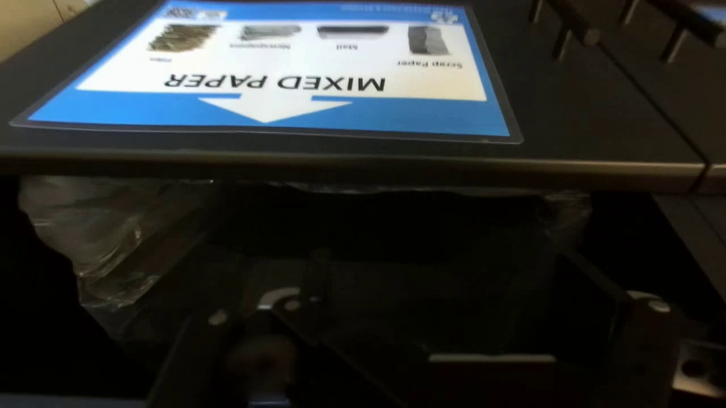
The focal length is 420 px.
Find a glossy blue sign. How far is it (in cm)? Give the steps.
Location: (273, 67)
Opposite edges: (99, 60), (493, 72)
Span in pixels = √((493 − 99)² + (72 − 60)²) = 394 px
Physical span ≈ 28.5 cm
Distance = focal length × physical span ÷ span in pixels = 420 × 28.5 ÷ 394 = 30.4 cm
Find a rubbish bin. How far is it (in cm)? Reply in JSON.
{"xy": [273, 162], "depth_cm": 22.7}
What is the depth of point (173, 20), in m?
0.368
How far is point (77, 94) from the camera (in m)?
0.267
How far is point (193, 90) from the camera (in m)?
0.269
